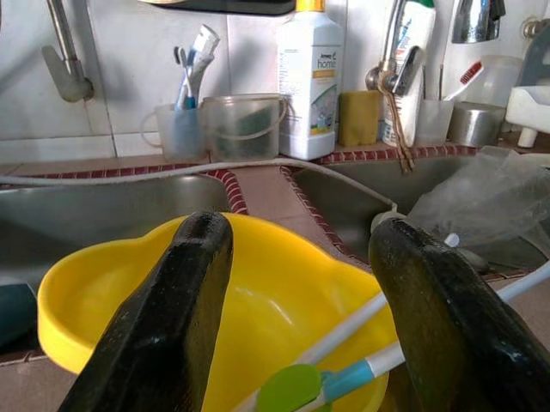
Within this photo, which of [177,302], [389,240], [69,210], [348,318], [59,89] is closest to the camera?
[177,302]

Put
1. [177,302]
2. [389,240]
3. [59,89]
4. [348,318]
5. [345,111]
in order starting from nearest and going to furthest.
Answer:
1. [177,302]
2. [389,240]
3. [348,318]
4. [59,89]
5. [345,111]

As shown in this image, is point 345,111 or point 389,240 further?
point 345,111

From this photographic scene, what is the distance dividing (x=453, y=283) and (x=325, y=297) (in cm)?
12.1

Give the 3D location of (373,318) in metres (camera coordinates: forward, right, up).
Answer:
(0.158, 0.044, -0.052)

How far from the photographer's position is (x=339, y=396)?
119 millimetres

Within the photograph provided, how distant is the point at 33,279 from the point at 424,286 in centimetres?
58.1

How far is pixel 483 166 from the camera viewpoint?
0.548 m

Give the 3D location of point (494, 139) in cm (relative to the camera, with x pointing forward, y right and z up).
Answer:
(62.5, 39.5, 12.0)

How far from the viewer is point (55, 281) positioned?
120 mm

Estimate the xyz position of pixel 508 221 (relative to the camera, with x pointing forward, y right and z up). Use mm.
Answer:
(486, 326, -24)

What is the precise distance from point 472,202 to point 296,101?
0.314m

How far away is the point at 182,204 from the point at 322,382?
431 millimetres

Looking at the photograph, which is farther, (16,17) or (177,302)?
(16,17)

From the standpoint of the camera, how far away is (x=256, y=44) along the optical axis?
0.545 metres

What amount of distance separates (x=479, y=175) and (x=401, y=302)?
1.811 ft

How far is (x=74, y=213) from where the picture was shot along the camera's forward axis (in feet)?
1.610

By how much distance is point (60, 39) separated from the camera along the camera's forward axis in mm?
455

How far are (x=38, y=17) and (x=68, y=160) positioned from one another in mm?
200

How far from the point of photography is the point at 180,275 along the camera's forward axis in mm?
68

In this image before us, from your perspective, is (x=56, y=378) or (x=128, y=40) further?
(x=128, y=40)

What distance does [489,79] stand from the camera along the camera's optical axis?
0.600 metres

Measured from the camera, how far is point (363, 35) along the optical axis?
0.579 meters
